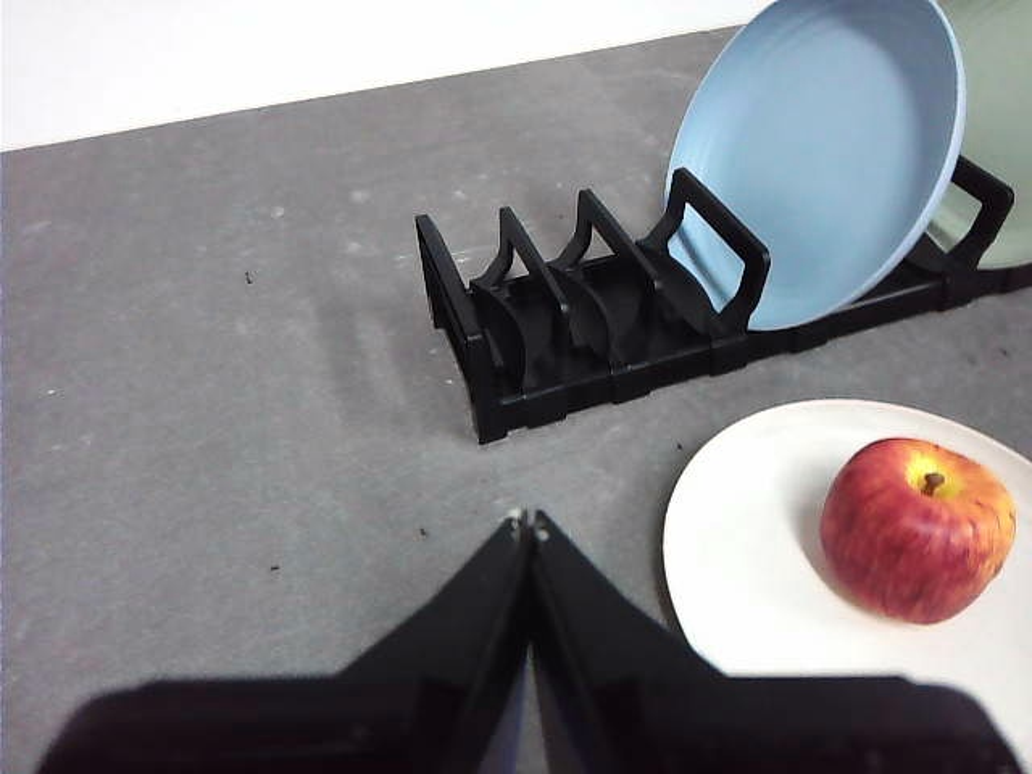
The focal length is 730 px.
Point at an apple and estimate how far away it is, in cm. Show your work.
Position in the image: (919, 524)
Edges: (882, 613), (947, 449)
Size in the image = √((947 - 882)² + (613 - 449)²) = 176 px
Physical size ≈ 7.4 cm
Distance from the camera = focal length · physical size / size in the image = 730 · 7.4 / 176 = 30.7 cm
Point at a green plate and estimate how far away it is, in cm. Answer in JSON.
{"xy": [994, 28], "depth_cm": 47.0}
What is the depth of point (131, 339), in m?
0.478
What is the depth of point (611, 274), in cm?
48.3
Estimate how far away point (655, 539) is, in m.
0.361
